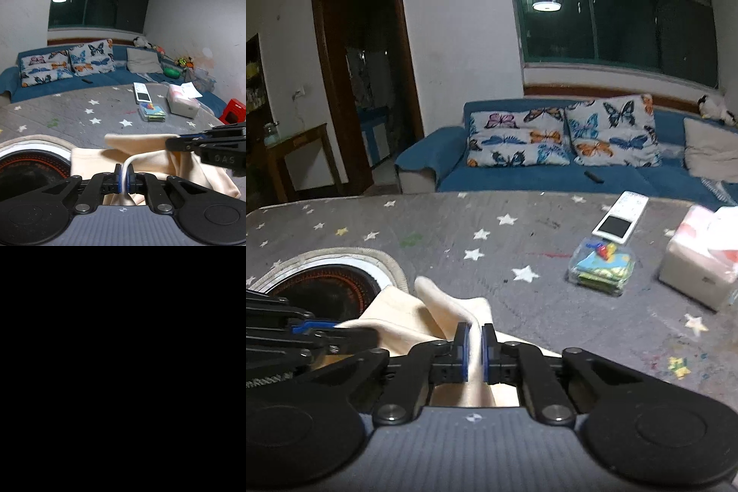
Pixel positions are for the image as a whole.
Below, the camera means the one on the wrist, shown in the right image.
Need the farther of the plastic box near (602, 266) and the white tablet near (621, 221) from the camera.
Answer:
It would be the white tablet.
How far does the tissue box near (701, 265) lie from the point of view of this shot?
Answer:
About 22.3 centimetres.
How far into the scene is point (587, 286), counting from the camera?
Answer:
Somewhere near 27.9 centimetres.
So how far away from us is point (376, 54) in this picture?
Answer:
I'd say 305.6 centimetres.
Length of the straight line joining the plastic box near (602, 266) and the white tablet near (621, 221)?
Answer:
About 11.3 centimetres.
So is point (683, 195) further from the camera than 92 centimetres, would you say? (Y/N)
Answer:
Y
